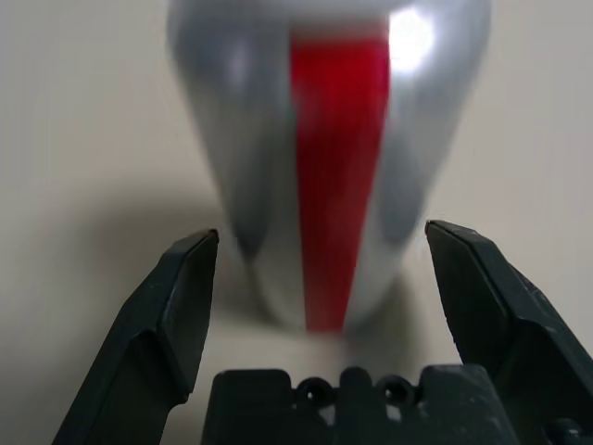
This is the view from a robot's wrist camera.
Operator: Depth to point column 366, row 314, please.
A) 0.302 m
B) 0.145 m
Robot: B
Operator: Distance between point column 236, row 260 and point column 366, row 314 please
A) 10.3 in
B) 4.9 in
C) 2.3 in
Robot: C
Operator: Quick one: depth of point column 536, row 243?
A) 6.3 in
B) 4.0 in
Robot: A
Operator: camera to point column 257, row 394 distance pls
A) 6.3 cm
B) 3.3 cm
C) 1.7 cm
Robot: A
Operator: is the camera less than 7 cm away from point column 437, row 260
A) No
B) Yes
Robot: A
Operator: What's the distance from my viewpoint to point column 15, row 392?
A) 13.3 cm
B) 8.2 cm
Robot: A
